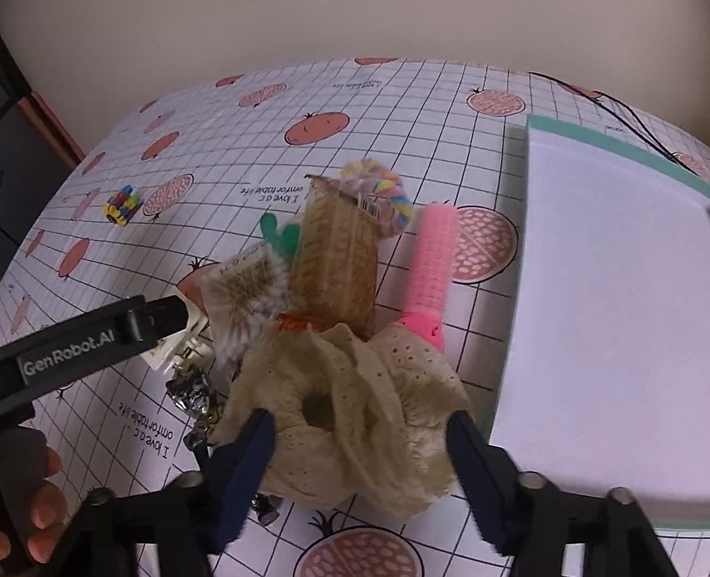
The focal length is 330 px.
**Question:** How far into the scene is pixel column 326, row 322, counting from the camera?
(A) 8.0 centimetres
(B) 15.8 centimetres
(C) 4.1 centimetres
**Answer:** (B)

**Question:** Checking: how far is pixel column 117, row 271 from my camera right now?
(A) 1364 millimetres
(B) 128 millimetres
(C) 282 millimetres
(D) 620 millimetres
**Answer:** (C)

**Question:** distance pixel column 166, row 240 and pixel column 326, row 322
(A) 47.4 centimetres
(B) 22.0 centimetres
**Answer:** (B)

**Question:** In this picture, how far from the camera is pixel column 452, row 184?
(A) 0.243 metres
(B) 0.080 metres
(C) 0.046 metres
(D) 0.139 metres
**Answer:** (A)

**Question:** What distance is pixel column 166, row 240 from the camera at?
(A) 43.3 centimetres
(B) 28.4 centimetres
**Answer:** (B)

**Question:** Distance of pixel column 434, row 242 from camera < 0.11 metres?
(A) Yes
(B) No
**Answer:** (B)

